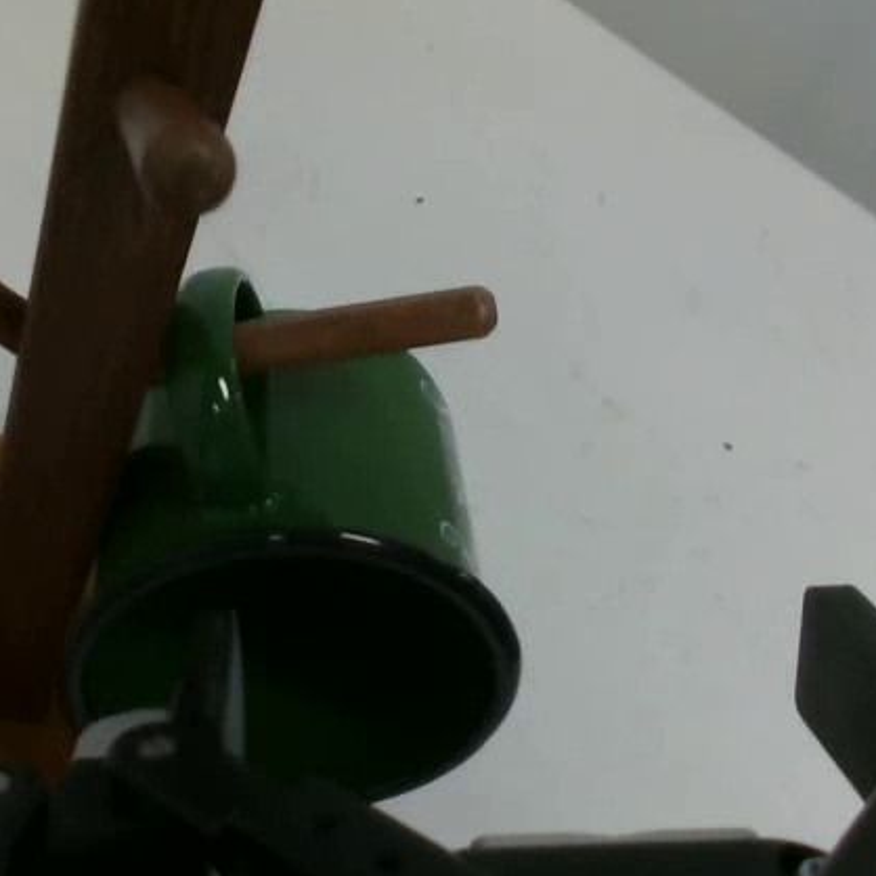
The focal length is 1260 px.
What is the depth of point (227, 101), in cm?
17.8
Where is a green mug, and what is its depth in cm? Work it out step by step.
Location: (292, 501)
Endpoints: (120, 486), (493, 598)
Apparent size = sqrt((493 - 120)^2 + (598 - 486)^2) = 389 px
True size: about 7.5 cm
Distance = focal length * true size / apparent size = 1260 * 7.5 / 389 = 24.3 cm
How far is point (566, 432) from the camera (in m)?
0.454
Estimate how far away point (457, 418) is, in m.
0.444
